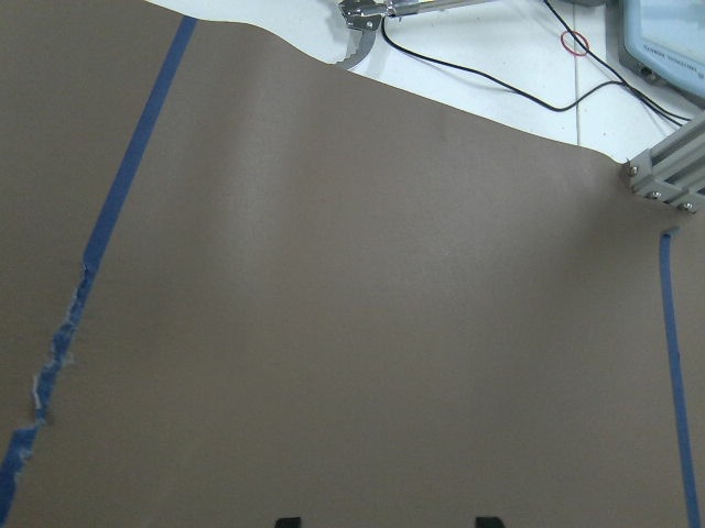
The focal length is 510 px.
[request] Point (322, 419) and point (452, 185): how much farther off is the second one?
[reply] 8.8 centimetres
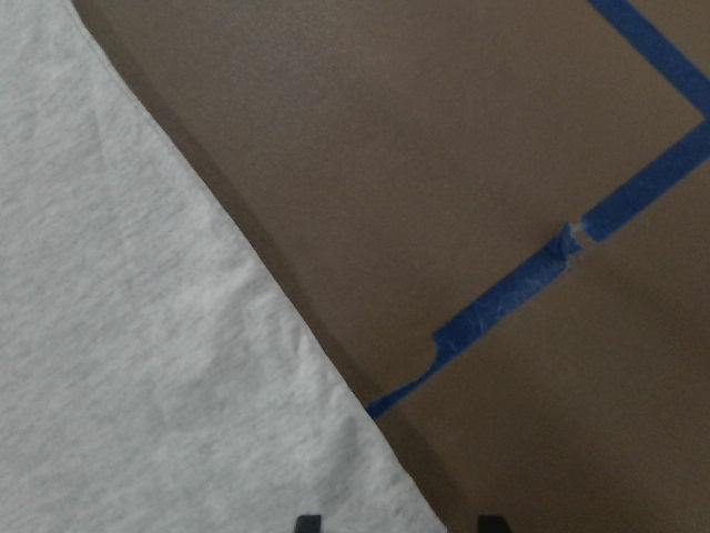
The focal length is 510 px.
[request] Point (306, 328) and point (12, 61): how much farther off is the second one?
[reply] 3.3 centimetres
